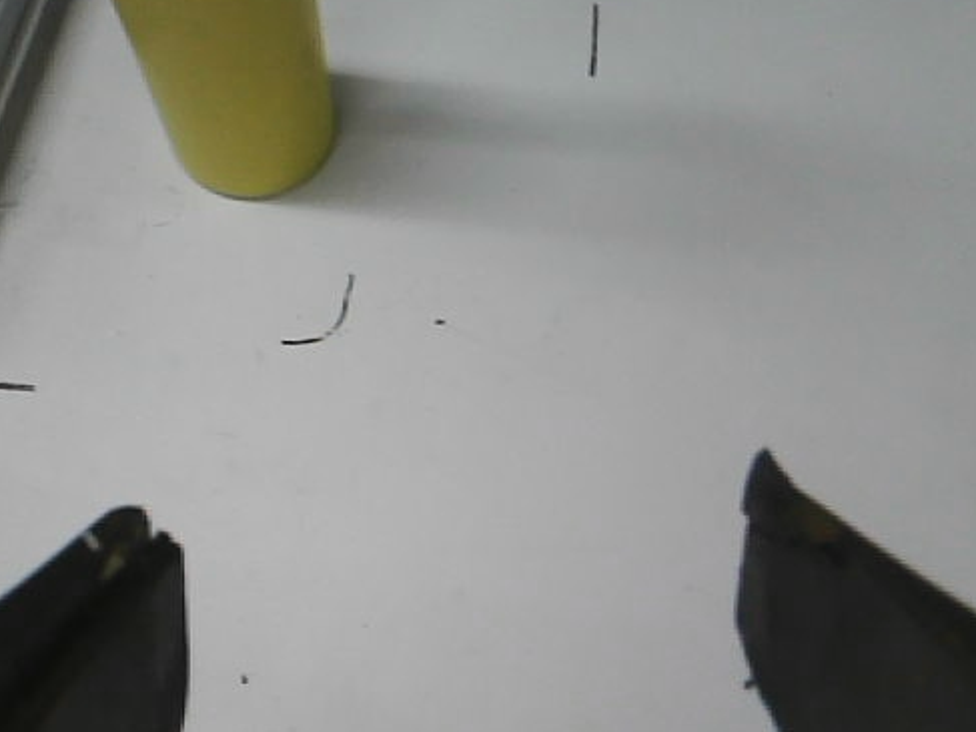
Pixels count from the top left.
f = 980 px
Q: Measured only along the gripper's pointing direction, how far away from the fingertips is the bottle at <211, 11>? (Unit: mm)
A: Approximately 194 mm.
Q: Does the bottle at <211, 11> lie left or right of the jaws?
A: That's left.
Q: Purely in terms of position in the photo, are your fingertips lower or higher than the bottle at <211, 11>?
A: The fingertips are lower in the photo.
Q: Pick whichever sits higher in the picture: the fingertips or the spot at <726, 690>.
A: The fingertips are higher in the picture.
